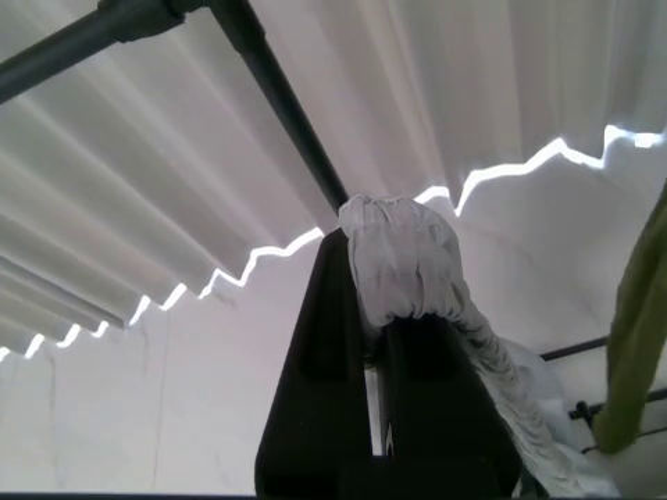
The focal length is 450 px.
(1) Work out which of point (x=524, y=250) and point (x=209, y=318) is closer to the camera.
A: point (x=209, y=318)
B: point (x=524, y=250)
Solution: B
(2) Work out which of point (x=357, y=181) and point (x=556, y=49) is closer to the camera.
A: point (x=357, y=181)
B: point (x=556, y=49)
Solution: B
(3) please estimate depth for point (x=550, y=79)
A: 1.9 feet
B: 2.7 feet
C: 4.0 feet
D: 1.3 feet
Solution: C
(4) Quick sanity check: point (x=253, y=434) more than 9 feet out from the camera?
A: No
B: Yes
Solution: A
(5) What's the depth of point (x=184, y=184) in this frame?
A: 17.3 feet
B: 8.6 feet
C: 4.3 feet
Solution: C
